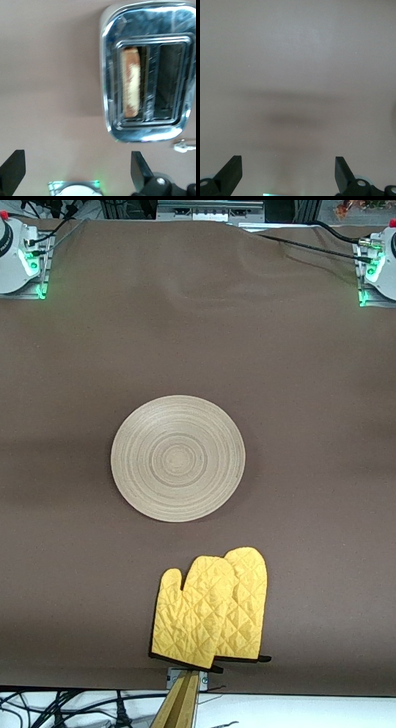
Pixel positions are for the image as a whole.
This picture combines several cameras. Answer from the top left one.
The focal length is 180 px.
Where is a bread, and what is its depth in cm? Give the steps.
Position in the image: (130, 81)
Endpoints: (129, 47), (133, 117)
Size in pixels = √((133 − 129)² + (117 − 47)²) = 70 px
Actual size ≈ 10.5 cm
Depth = focal length × actual size / size in pixels = 180 × 10.5 / 70 = 27.0 cm
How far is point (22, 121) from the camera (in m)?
0.553
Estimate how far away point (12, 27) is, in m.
0.428
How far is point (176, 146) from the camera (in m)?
0.574
